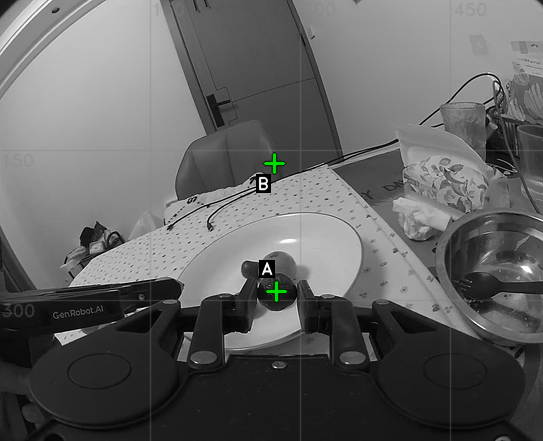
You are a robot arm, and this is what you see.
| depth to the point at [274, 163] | 0.830 meters. |
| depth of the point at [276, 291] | 0.132 meters. |
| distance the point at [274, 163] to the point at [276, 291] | 0.737 meters. |
